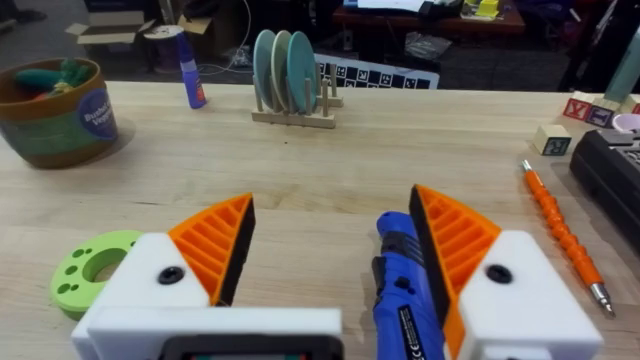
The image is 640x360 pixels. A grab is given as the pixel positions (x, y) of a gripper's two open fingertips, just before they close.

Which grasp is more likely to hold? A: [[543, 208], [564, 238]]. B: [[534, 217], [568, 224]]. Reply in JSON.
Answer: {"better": "B", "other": "too_narrow"}

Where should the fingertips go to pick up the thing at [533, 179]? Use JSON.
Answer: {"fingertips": [[534, 219], [568, 220]]}

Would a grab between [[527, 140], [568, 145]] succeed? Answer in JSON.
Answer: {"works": true}

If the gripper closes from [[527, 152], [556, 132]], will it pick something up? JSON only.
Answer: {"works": true}

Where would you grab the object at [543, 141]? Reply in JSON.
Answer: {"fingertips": [[526, 135], [573, 154]]}

